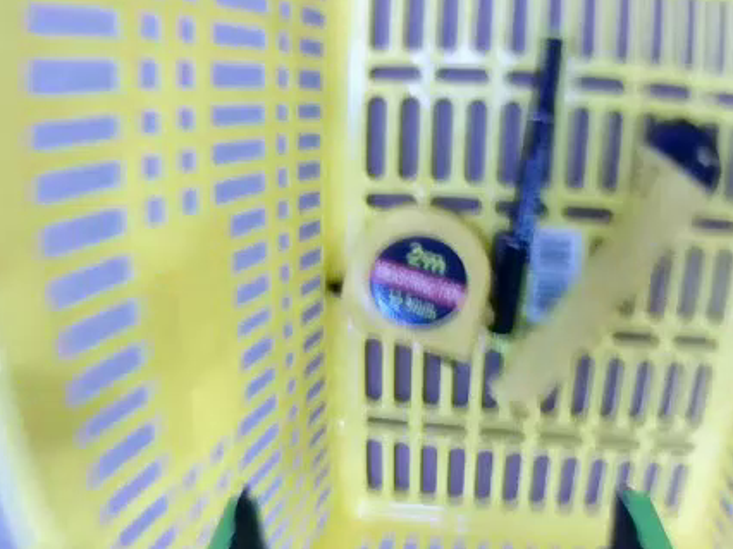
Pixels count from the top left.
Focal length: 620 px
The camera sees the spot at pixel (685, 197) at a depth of 220 mm.
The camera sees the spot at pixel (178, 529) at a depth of 175 mm.
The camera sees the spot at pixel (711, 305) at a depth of 243 mm.
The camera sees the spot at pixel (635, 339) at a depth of 256 mm.
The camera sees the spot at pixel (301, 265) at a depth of 247 mm.
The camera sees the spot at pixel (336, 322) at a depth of 284 mm.
